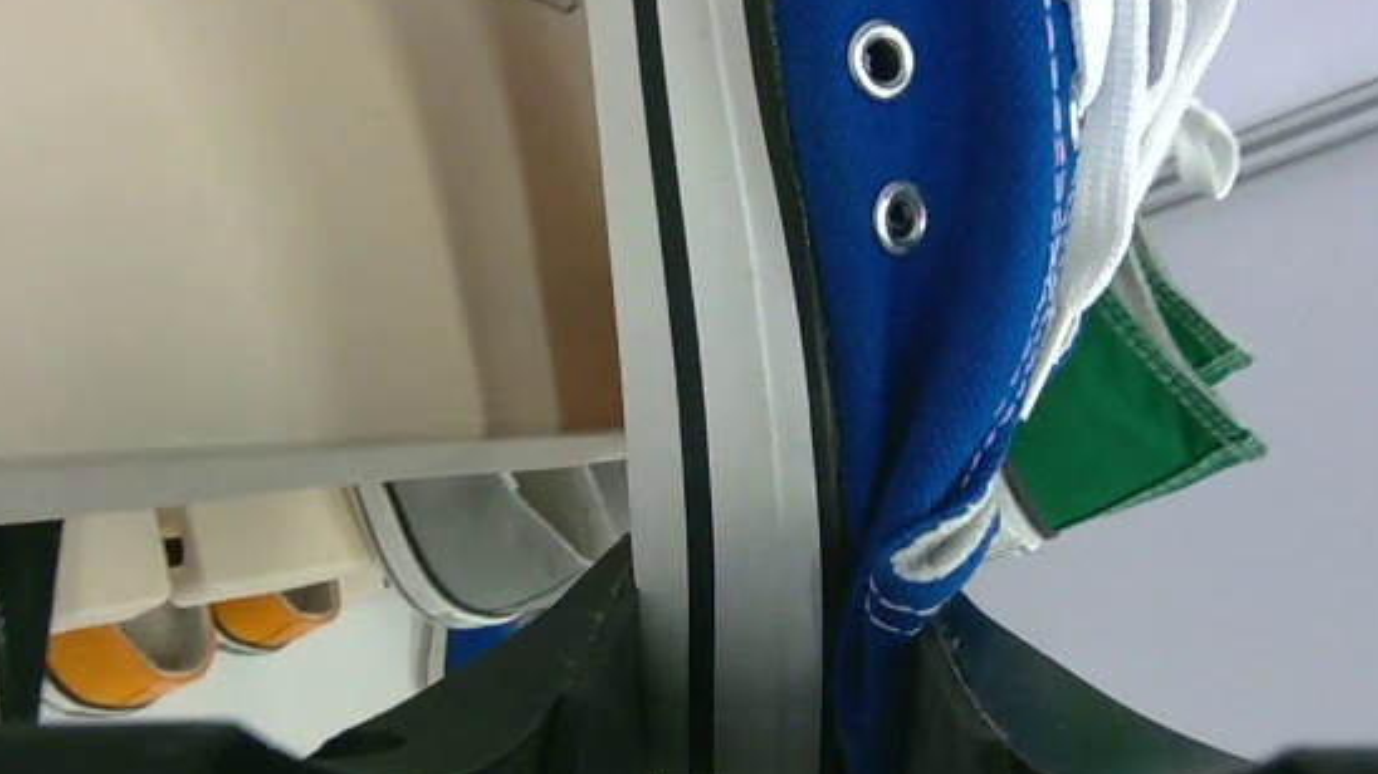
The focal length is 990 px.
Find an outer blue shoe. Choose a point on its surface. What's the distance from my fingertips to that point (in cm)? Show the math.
Where the fingertips would meet: pixel (768, 555), depth ≈ 14.9 cm
Outer blue shoe: pixel (841, 124), depth ≈ 10.5 cm
Ahead = object depth - fingertip depth = 10.5 - 14.9 = -4.4 cm
Right of the fingertips ≈ 0.8 cm
Down from the fingertips ≈ -5.2 cm
Total distance = sqrt(ahead^2 + right^2 + down^2) = sqrt((-4.4)^2 + 0.8^2 + (-5.2)^2) = 6.9 cm
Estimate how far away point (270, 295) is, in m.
0.114
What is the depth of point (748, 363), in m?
0.111
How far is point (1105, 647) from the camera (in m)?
0.762
